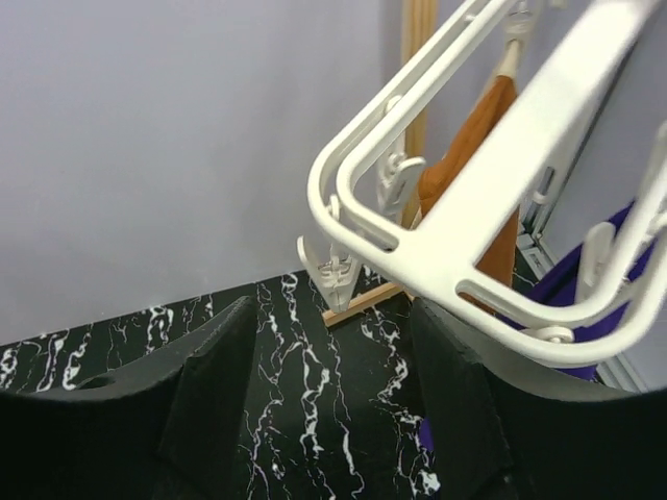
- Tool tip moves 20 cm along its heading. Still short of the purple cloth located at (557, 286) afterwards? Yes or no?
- No
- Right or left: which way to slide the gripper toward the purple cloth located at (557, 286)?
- Right
